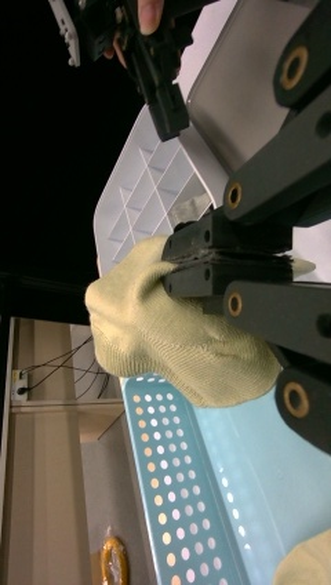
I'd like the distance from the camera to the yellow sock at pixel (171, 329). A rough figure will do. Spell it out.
four inches
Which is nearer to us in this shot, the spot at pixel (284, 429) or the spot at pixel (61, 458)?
the spot at pixel (284, 429)
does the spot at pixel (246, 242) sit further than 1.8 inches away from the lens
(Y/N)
Y
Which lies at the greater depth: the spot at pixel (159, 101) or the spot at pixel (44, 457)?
the spot at pixel (44, 457)
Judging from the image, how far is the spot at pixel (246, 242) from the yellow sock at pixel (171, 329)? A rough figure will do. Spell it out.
two inches
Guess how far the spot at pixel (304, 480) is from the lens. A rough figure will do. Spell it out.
ten inches
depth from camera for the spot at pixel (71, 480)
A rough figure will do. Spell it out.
fifty-four inches
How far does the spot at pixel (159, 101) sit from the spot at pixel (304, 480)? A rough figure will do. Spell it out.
fifteen inches
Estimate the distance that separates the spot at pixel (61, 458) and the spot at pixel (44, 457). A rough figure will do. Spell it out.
three inches
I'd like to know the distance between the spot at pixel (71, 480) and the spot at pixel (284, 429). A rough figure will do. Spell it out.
fifty-seven inches
